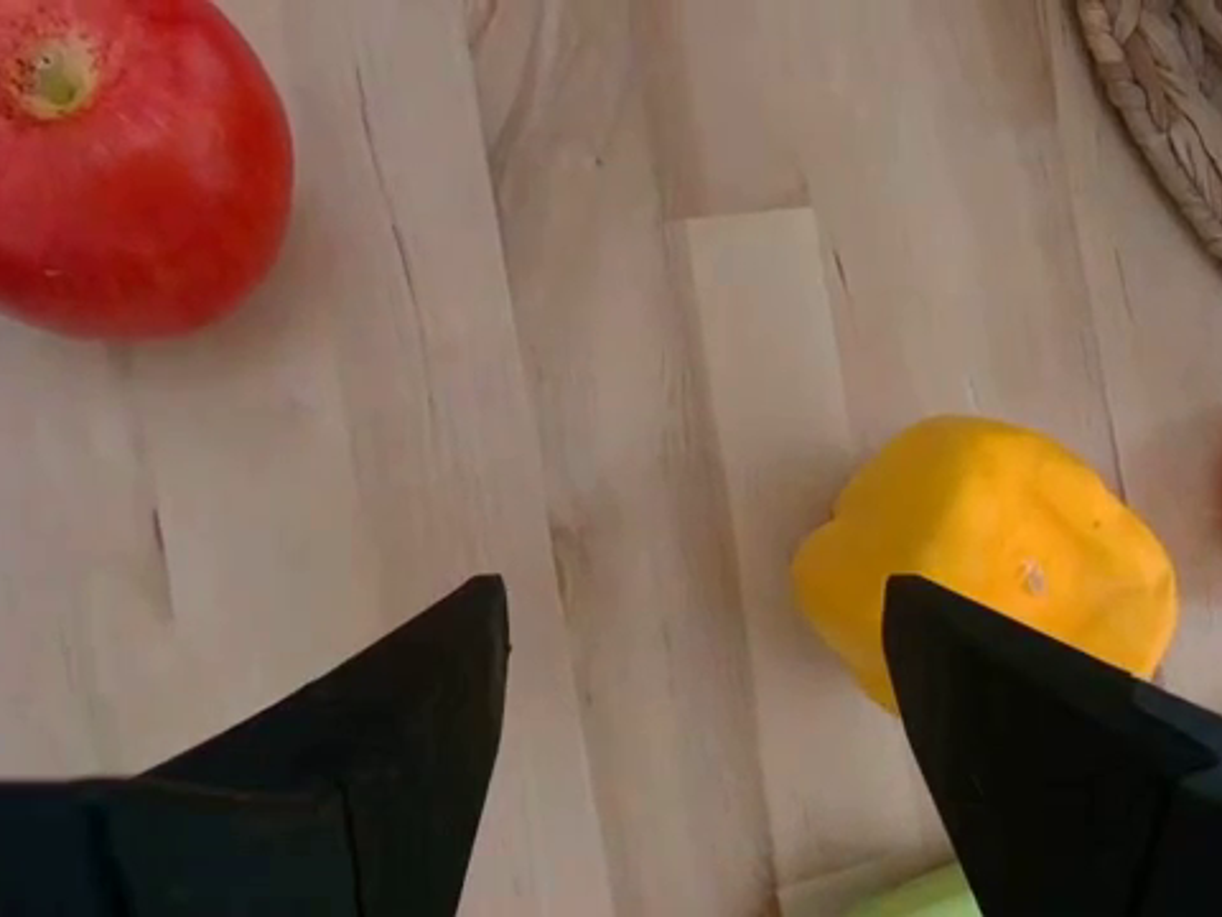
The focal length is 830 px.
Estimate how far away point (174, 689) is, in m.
0.198
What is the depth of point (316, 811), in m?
0.054
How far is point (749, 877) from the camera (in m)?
0.228
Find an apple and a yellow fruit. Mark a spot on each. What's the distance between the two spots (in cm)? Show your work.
Apple: at (64, 154), depth ≈ 14.0 cm
Yellow fruit: at (994, 561), depth ≈ 17.0 cm
Offset in the image plane ≈ 18.6 cm
Depth offset = 17.0 − 14.0 = 3.0 cm
Distance = √(offset in the image plane² + depth offset²) = √(18.6² + 3.0²) = 18.8 cm
